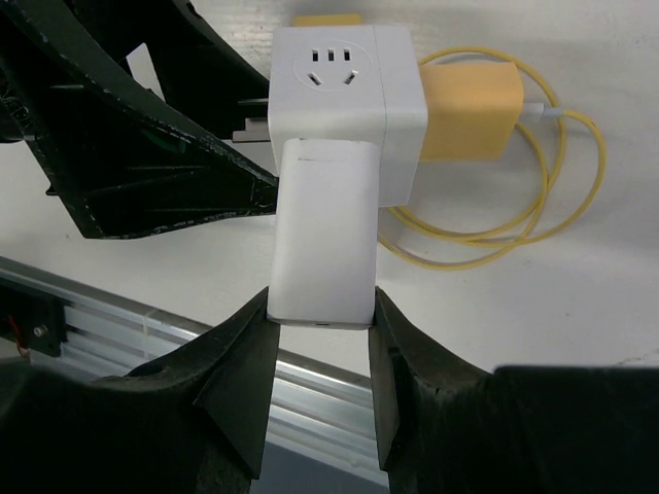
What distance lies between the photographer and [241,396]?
0.09 m

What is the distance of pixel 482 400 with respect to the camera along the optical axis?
0.04 meters

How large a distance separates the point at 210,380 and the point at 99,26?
0.17 meters

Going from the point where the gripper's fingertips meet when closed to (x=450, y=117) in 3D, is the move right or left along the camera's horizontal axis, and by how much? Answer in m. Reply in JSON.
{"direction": "right", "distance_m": 0.052}

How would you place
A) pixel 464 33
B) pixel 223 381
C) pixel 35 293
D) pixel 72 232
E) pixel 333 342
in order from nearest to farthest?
pixel 223 381, pixel 464 33, pixel 333 342, pixel 72 232, pixel 35 293

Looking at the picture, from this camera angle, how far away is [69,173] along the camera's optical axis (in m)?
0.14

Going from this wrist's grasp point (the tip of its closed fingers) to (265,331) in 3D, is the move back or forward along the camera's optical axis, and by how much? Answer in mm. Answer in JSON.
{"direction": "back", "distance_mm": 32}

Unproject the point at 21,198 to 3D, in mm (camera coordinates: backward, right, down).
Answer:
(-389, -309, -46)

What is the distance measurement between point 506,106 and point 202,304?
0.29 m

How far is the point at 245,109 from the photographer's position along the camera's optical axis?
0.22 m

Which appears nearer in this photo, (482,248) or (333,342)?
(482,248)

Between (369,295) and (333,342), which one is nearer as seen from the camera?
(369,295)

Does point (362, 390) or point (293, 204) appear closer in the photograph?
point (293, 204)

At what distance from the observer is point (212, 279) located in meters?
0.34

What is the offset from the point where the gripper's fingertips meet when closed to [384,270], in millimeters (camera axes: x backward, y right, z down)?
(-139, 38, -1)

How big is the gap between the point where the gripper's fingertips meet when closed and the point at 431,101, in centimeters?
9.1

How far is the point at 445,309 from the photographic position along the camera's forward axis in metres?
0.28

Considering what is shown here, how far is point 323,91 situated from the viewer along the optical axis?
0.480 ft

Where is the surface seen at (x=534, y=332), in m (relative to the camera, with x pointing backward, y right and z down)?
(-0.267, 0.131, 0.058)

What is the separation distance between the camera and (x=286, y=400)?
1.154ft

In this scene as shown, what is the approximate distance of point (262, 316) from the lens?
115mm

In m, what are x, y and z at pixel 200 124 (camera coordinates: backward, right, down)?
(-0.223, -0.076, -0.067)

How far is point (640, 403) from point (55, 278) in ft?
1.61

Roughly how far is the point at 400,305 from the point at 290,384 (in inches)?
4.93

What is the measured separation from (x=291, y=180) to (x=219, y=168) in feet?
0.14

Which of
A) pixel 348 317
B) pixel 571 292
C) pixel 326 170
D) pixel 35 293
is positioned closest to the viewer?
pixel 348 317

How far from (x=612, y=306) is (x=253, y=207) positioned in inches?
8.83
